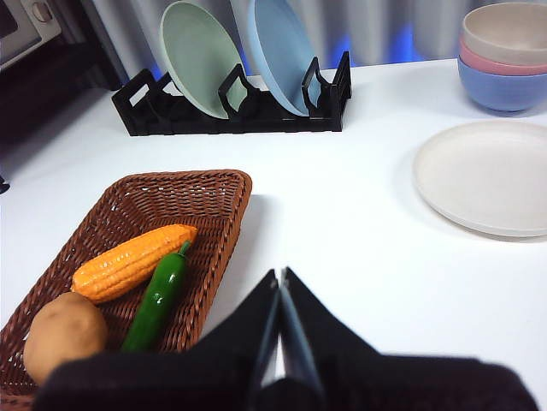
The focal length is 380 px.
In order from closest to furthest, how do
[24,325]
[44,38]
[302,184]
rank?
[24,325]
[302,184]
[44,38]

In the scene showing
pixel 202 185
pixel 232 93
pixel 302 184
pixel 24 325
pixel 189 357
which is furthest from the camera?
pixel 232 93

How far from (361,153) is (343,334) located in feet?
1.598

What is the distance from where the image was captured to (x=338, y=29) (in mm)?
721

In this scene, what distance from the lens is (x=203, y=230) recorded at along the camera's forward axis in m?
0.479

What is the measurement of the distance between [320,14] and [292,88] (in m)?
0.198

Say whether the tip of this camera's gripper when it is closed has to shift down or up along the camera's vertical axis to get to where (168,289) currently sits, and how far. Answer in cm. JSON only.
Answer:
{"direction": "down", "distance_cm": 5.3}

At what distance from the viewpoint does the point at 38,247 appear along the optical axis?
1.743 feet

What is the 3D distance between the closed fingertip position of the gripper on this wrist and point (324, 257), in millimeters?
309

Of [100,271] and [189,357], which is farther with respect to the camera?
[100,271]

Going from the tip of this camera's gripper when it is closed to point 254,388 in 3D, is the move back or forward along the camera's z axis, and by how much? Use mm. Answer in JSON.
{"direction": "back", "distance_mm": 46}

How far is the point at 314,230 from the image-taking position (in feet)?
1.507

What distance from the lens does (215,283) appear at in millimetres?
357

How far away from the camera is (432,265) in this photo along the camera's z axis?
39.3cm

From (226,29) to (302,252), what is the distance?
20.33 inches

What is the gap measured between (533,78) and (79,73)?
2.633 ft

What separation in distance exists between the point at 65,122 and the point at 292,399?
0.875 metres

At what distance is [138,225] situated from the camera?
504 mm

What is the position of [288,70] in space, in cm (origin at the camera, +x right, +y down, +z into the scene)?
(1.3, -21.4, 61.9)

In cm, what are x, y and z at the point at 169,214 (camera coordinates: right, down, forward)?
(-14.5, 1.3, 50.4)

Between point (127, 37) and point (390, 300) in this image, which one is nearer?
point (390, 300)

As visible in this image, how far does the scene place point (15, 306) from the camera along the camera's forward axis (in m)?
0.459

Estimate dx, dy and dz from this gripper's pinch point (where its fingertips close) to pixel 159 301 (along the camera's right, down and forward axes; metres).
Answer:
(-0.115, 0.062, 0.240)

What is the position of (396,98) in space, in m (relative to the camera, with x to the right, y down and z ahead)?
(0.193, -0.177, 0.645)

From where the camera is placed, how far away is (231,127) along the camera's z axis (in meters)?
0.653

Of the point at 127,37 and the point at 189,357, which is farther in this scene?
the point at 127,37

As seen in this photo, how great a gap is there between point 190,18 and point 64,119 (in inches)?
15.39
